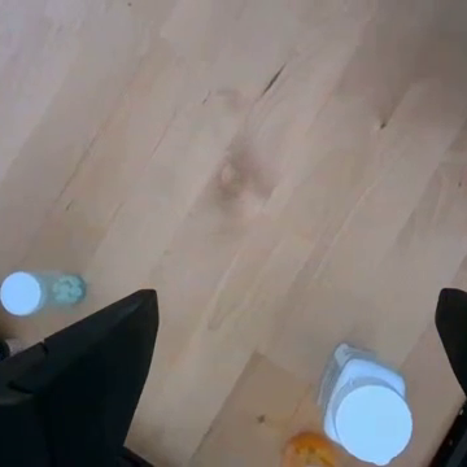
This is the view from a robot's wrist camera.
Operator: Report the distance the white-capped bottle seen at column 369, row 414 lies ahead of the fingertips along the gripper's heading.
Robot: 0.074 m.
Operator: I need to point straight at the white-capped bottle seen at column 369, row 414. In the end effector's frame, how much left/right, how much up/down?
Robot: Right by 0.048 m, down by 0.103 m.
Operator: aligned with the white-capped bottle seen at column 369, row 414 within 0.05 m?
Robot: No.
